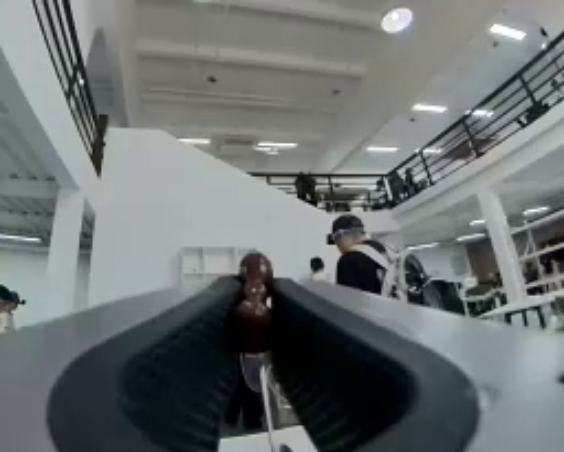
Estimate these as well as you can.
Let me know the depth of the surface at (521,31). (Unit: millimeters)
5912 mm
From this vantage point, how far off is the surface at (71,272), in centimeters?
325.8 cm
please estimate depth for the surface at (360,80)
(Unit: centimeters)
822.1 cm
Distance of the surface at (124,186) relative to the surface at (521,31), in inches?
342.6 in
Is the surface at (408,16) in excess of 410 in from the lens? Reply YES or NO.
NO
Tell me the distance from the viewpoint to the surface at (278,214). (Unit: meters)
5.052 m
